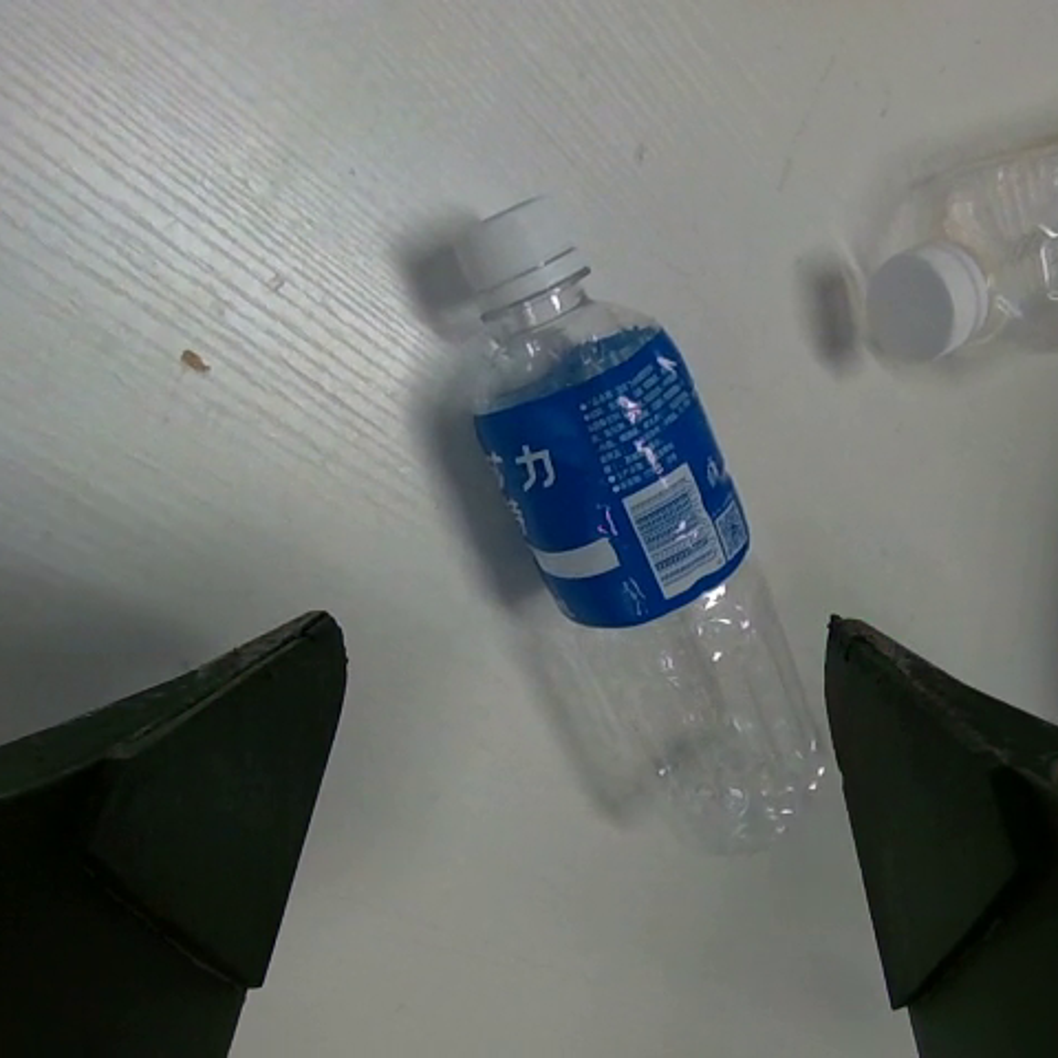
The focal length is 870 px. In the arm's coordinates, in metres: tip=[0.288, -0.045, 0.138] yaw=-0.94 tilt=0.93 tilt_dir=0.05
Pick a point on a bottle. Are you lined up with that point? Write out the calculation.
Bottle: pixel (596, 439)
Going straight down, the gripper lands at: (342, 545)
Offset right in the image ≈ 0.048 m
Offset up in the image ≈ 0.030 m
Image right, in the arm's axes = (cos(yaw), sin(yaw)) = (cos(-0.94), sin(-0.94)) = (0.590, -0.808)
Image up, in the arm's axes = (-sin(yaw), cos(yaw)) = (0.808, 0.590)
Move = offset right × image right + offset up × image up = 0.048 × (0.590, -0.808) + 0.030 × (0.808, 0.590) = (0.053, -0.021) m
Target = tip + move = (0.288, -0.045) + (0.053, -0.021) = (0.341, -0.066) m
Distance to move = √(0.053² + (-0.021)²) = 0.057 m
Lined up (within 0.02 m)? 0.057 ≥ 0.02, so no
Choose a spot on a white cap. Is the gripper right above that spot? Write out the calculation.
White cap: pixel (929, 296)
Going straight down, the gripper lands at: (342, 545)
Offset right in the image ≈ 0.188 m
Offset up in the image ≈ 0.077 m
Image right, in the arm's axes = (cos(yaw), sin(yaw)) = (cos(-0.94), sin(-0.94)) = (0.590, -0.808)
Image up, in the arm's axes = (-sin(yaw), cos(yaw)) = (0.808, 0.590)
Move = offset right × image right + offset up × image up = 0.188 × (0.590, -0.808) + 0.077 × (0.808, 0.590) = (0.173, -0.106) m
Target = tip + move = (0.288, -0.045) + (0.173, -0.106) = (0.461, -0.151) m
Distance to move = √(0.173² + (-0.106)²) = 0.203 m
Lined up (within 0.02 m)? 0.203 ≥ 0.02, so no
